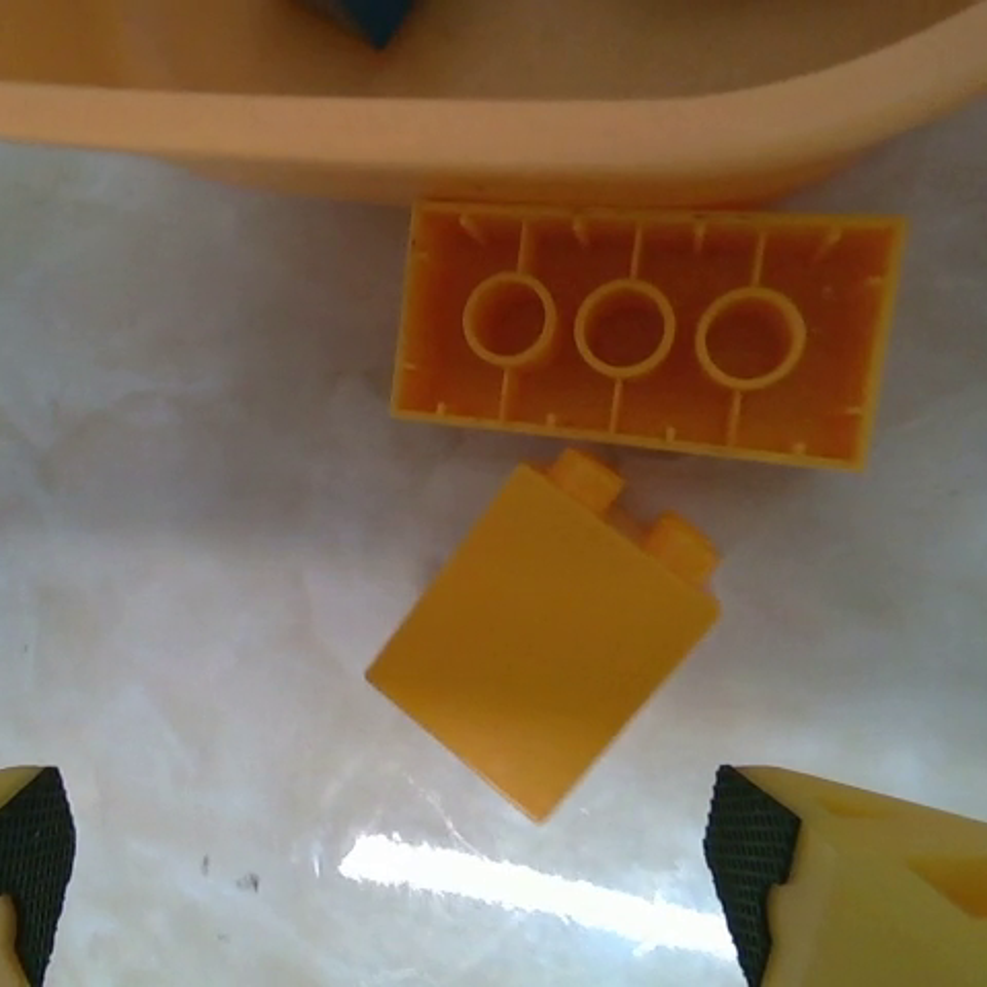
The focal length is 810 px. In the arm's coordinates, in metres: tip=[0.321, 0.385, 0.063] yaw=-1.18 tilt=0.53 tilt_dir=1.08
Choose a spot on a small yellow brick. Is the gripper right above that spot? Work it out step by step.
Small yellow brick: at (545, 634)
Where the gripper would land: (441, 749)
Gap right in the picture ≈ 0.014 m
Gap up in the picture ≈ 0.017 m
Picture right, in the arm's axes = (cos(yaw), sin(yaw)) = (cos(-1.18), sin(-1.18)) = (0.381, -0.925)
Picture up, in the arm's axes = (-sin(yaw), cos(yaw)) = (0.925, 0.381)
Move = gap right · picture right + gap up · picture up = 0.014 · (0.381, -0.925) + 0.017 · (0.925, 0.381) = (0.021, -0.006) m
New position = tip + move = (0.321, 0.385) + (0.021, -0.006) = (0.342, 0.379) m
Length of the move = √(0.021² + (-0.006)²) = 0.022 m
Lined up (within 0.02 m)? 0.022 ≥ 0.02, so no
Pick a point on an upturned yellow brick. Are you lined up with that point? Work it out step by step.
Upturned yellow brick: at (648, 334)
Where the gripper would land: (441, 749)
Gap right in the picture ≈ 0.025 m
Gap up in the picture ≈ 0.058 m
Picture right, in the arm's axes = (cos(yaw), sin(yaw)) = (cos(-1.18), sin(-1.18)) = (0.381, -0.925)
Picture up, in the arm's axes = (-sin(yaw), cos(yaw)) = (0.925, 0.381)
Move = gap right · picture right + gap up · picture up = 0.025 · (0.381, -0.925) + 0.058 · (0.925, 0.381) = (0.063, -0.001) m
New position = tip + move = (0.321, 0.385) + (0.063, -0.001) = (0.384, 0.384) m
Length of the move = √(0.063² + (-0.001)²) = 0.063 m
Lined up (within 0.02 m)? 0.063 ≥ 0.02, so no
